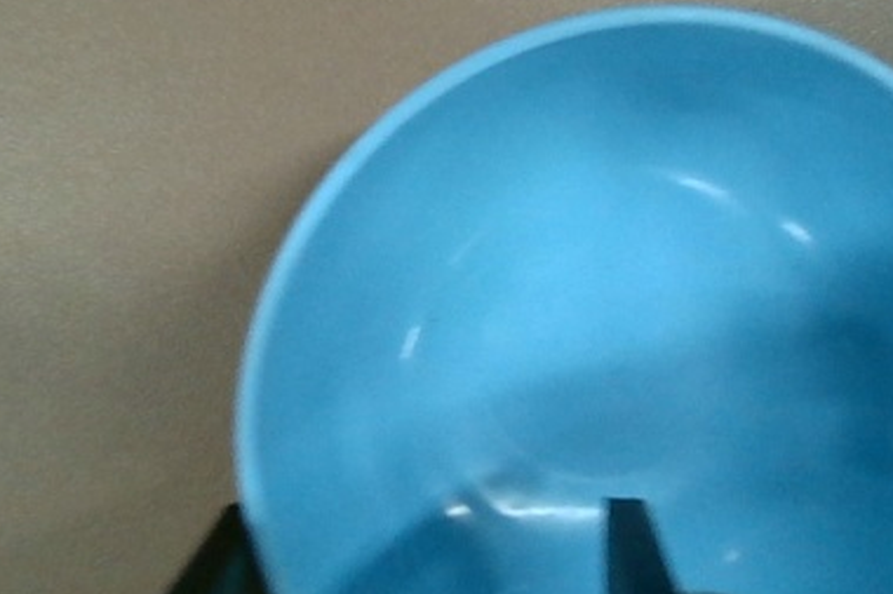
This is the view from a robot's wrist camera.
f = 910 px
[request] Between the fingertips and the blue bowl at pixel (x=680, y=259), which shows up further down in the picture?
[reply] the fingertips
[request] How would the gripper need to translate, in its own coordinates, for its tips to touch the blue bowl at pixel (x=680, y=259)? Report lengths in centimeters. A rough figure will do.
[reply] 5 right, 5 up, 3 forward
